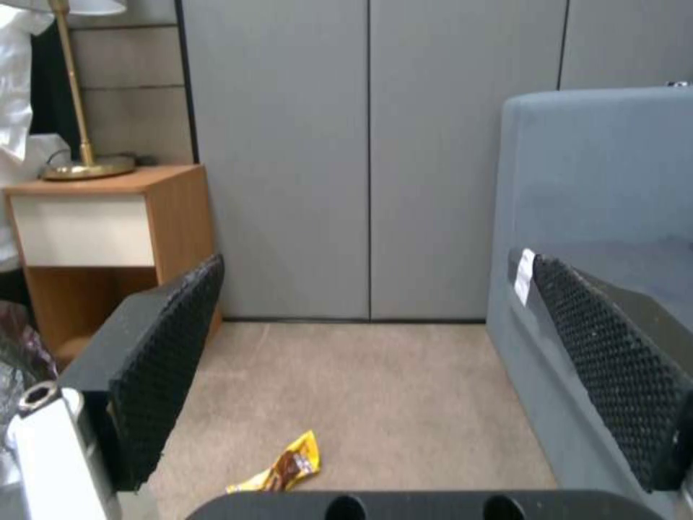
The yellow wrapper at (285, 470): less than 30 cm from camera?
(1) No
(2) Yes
1
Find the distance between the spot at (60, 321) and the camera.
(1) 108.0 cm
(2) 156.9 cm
1
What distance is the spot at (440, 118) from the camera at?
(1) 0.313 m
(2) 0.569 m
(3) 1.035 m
3
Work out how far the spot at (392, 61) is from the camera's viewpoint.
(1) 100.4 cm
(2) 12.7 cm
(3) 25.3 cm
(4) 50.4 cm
1
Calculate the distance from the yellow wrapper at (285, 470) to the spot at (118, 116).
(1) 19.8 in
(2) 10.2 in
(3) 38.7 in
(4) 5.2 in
3
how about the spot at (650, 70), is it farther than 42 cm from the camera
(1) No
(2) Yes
2
